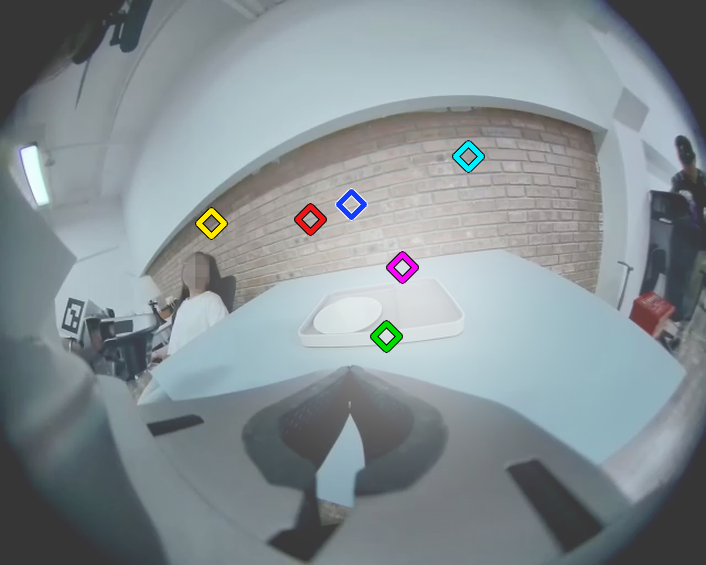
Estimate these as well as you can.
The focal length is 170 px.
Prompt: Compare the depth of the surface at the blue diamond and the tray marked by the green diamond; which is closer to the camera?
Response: The tray marked by the green diamond is closer to the camera.

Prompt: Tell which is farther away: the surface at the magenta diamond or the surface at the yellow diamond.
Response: The surface at the yellow diamond, it's more distant.

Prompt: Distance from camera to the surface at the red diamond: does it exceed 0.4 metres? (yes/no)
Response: Yes

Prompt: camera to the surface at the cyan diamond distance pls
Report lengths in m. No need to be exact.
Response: About 0.54 metres.

